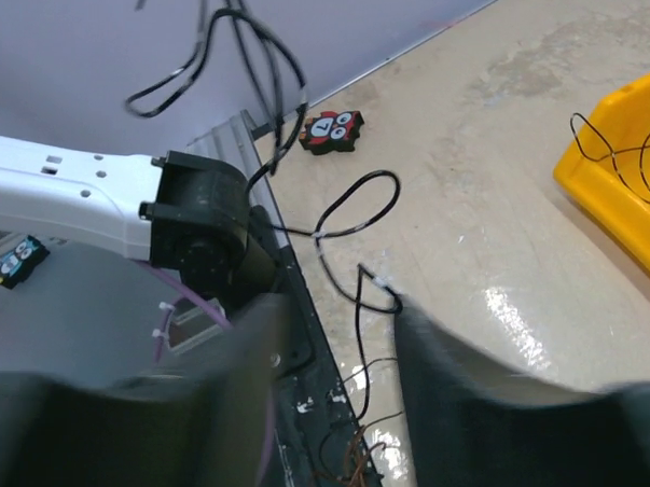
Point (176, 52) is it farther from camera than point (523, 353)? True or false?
true
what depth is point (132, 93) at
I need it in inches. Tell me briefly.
Roughly 21.2 inches from the viewpoint.
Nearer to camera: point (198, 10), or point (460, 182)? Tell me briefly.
That would be point (460, 182).
